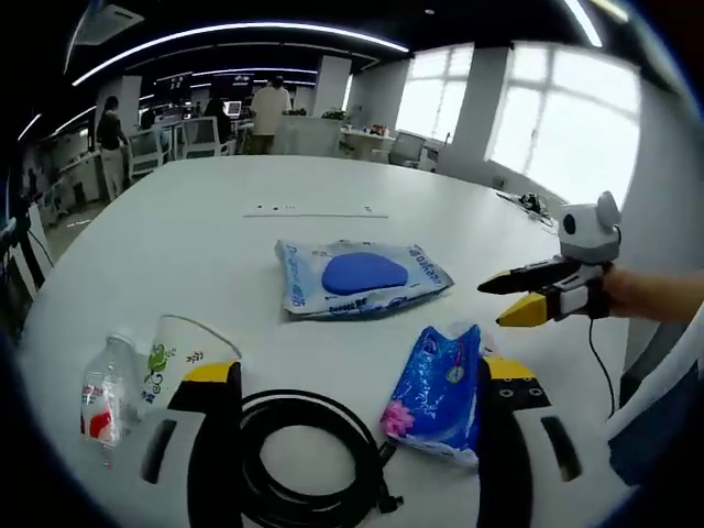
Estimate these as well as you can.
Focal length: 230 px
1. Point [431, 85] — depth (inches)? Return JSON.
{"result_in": 117.8}
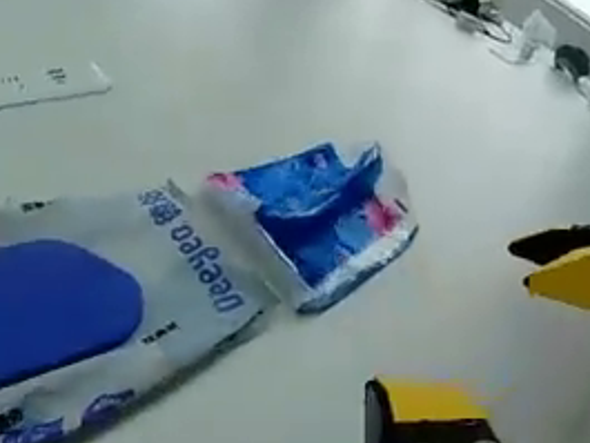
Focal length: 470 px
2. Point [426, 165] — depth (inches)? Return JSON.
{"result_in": 17.0}
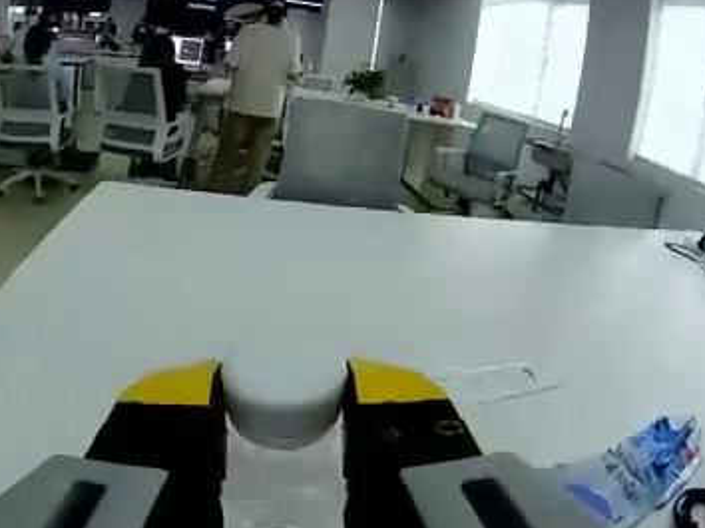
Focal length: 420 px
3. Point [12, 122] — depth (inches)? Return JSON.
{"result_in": 73.9}
